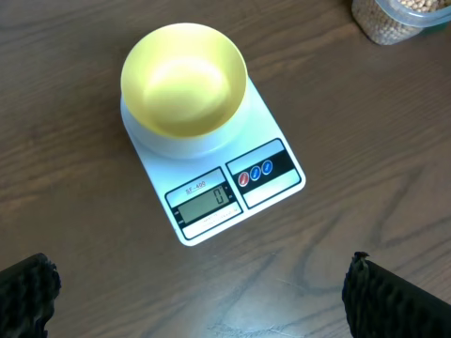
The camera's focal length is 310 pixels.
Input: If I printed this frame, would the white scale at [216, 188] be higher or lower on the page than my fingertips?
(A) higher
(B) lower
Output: A
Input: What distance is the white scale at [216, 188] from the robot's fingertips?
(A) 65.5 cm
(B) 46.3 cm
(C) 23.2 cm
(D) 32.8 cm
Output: C
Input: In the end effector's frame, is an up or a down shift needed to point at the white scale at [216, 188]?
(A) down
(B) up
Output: A
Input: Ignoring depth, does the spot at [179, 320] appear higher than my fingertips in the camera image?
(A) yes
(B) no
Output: B
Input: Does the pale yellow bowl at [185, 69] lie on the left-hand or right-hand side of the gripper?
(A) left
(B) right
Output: A
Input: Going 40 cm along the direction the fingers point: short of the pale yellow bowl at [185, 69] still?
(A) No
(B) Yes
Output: A
